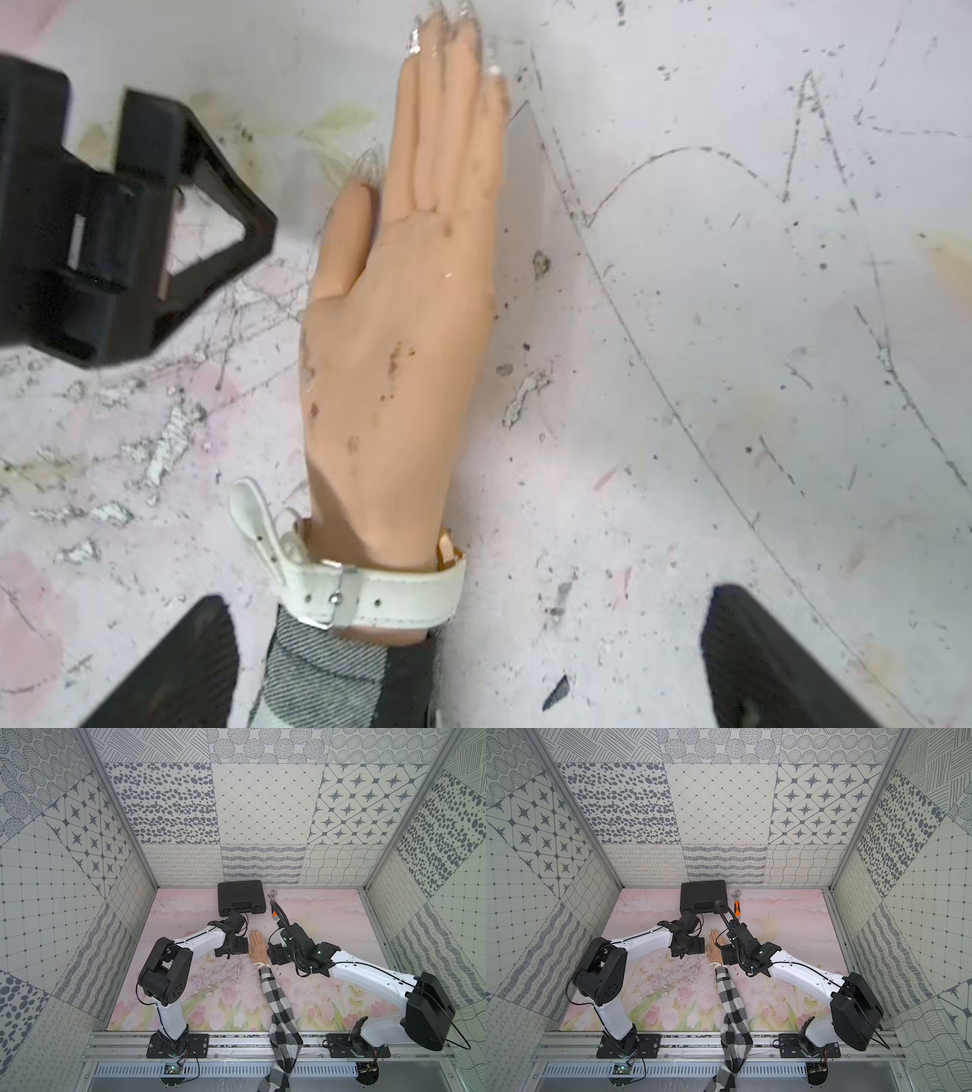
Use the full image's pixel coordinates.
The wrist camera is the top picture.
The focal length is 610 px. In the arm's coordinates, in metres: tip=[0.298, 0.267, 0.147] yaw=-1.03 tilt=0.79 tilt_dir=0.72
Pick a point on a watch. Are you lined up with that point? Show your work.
Watch: pixel (353, 586)
Where the gripper would land if lowered straight down: (532, 551)
Error right in the image: about -0.048 m
Error up in the image: about -0.006 m
Image right, in the arm's axes = (cos(yaw), sin(yaw)) = (cos(-1.03), sin(-1.03)) = (0.515, -0.857)
Image up, in the arm's axes = (-sin(yaw), cos(yaw)) = (0.857, 0.515)
Move = error right * image right + error up * image up = -0.048 * (0.515, -0.857) + (-0.006) * (0.857, 0.515) = (-0.030, 0.038) m
Goal = tip + move = (0.298, 0.267) + (-0.030, 0.038) = (0.268, 0.305) m
Distance to move = sqrt((-0.030)^2 + 0.038^2) = 0.048 m
Lined up (within 0.02 m)? 0.048 >= 0.02, so no
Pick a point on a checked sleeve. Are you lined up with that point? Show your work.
Checked sleeve: pixel (344, 727)
Where the gripper would land if lowered straight down: (532, 551)
Error right in the image: about -0.050 m
Error up in the image: about -0.041 m
Image right, in the arm's axes = (cos(yaw), sin(yaw)) = (cos(-1.03), sin(-1.03)) = (0.515, -0.857)
Image up, in the arm's axes = (-sin(yaw), cos(yaw)) = (0.857, 0.515)
Move = error right * image right + error up * image up = -0.050 * (0.515, -0.857) + (-0.041) * (0.857, 0.515) = (-0.061, 0.022) m
Goal = tip + move = (0.298, 0.267) + (-0.061, 0.022) = (0.237, 0.289) m
Distance to move = sqrt((-0.061)^2 + 0.022^2) = 0.065 m
Lined up (within 0.02 m)? 0.065 >= 0.02, so no
